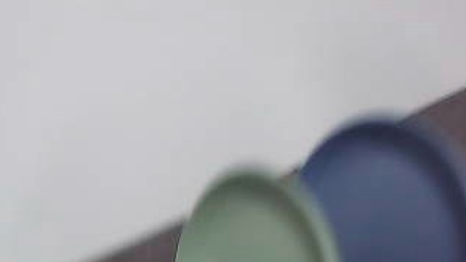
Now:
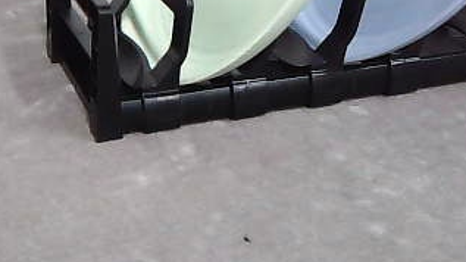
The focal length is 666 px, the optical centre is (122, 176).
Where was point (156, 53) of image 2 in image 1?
out of view
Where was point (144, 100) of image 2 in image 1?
out of view
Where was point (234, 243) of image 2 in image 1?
out of view
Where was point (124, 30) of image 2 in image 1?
out of view
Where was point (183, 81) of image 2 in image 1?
out of view
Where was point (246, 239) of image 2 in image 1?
out of view
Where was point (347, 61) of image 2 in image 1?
out of view
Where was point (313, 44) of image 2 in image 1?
out of view
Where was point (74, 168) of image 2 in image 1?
out of view
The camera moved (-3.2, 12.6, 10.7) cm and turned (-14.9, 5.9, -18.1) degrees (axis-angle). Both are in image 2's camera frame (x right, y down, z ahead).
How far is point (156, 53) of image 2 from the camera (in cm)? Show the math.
In image 1: out of view, so can't triangulate
Estimated depth ≈ 43.4 cm
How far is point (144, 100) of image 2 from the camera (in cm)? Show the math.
In image 1: out of view, so can't triangulate
Estimated depth ≈ 38.4 cm
